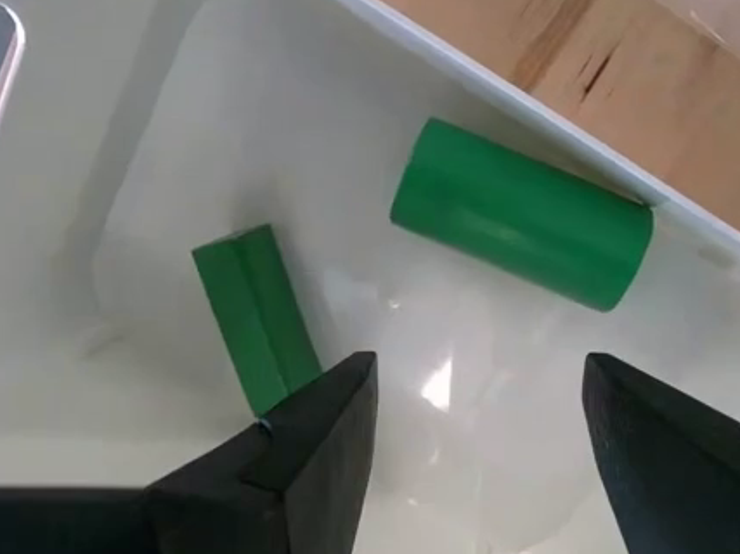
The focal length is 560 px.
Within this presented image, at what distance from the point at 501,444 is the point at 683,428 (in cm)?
11.5

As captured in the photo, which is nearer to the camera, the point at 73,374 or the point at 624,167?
the point at 624,167

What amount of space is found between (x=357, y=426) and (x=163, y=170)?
12.6 cm

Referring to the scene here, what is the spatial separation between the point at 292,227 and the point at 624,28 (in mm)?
111

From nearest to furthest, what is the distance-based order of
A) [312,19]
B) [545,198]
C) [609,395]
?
[609,395], [545,198], [312,19]

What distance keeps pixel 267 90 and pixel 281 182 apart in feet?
0.087

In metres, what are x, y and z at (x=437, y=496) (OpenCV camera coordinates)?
(0.023, 0.075, 0.189)

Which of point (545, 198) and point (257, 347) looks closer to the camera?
point (545, 198)

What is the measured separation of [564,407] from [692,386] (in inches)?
1.55

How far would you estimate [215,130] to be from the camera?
6.85 inches

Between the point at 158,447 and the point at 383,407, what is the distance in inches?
2.67

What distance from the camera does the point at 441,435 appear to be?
0.183 metres

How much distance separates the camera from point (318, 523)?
0.221 ft

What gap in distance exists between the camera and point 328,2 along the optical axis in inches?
6.20

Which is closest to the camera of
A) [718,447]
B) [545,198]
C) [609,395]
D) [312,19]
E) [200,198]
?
[718,447]

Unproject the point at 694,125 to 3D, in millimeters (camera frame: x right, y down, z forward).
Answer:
(90, -42, 146)

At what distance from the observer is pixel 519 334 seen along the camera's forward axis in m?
0.169

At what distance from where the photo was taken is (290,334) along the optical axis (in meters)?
0.168

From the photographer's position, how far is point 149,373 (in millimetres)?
195

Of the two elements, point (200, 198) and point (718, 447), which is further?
point (200, 198)

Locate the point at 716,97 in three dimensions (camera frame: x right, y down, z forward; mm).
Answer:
(94, -49, 143)

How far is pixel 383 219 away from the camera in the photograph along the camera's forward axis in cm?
17.0

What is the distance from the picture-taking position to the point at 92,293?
196mm
